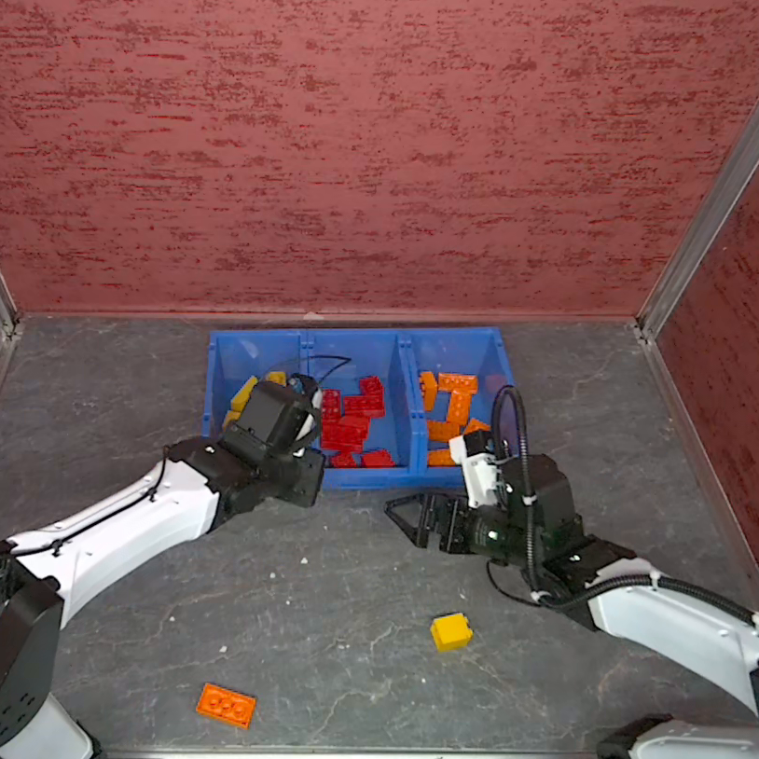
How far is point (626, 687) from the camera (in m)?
0.840
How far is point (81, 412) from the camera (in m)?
1.111
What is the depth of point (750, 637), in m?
0.491
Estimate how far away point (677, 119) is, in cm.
96.6
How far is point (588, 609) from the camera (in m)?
0.634
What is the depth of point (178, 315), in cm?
127.2
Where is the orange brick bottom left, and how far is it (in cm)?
(234, 708), 81.0 cm
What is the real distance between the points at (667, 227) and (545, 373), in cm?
30.6
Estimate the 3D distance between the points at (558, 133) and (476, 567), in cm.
63.3
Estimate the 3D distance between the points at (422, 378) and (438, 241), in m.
0.239
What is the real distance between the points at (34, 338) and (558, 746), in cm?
102.7
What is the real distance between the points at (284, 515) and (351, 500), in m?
0.102
